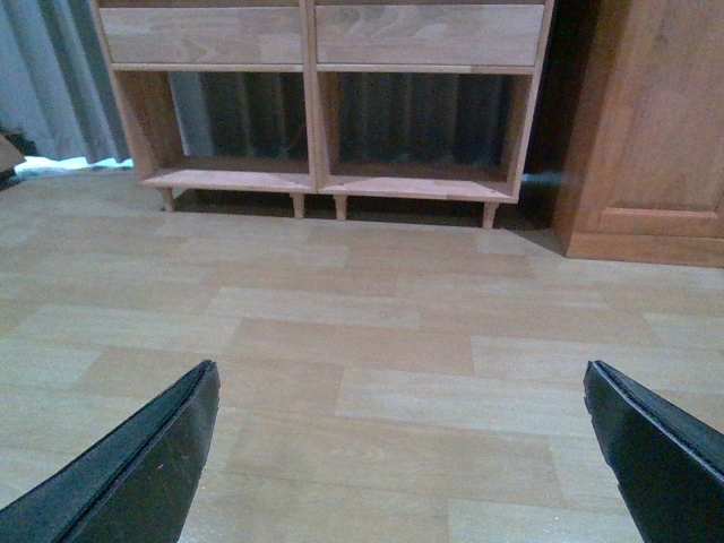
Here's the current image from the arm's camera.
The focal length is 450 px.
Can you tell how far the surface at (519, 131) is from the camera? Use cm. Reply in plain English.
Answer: The distance between the camera and the surface at (519, 131) comes out to 124.1 cm.
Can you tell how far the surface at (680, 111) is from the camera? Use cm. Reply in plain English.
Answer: The distance between the camera and the surface at (680, 111) comes out to 101.5 cm.
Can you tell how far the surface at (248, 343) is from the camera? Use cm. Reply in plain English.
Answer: The distance between the camera and the surface at (248, 343) comes out to 90.4 cm.
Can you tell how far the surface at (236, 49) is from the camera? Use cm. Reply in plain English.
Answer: The distance between the camera and the surface at (236, 49) comes out to 116.8 cm.
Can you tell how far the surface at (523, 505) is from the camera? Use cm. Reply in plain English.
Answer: The distance between the camera and the surface at (523, 505) comes out to 61.7 cm.
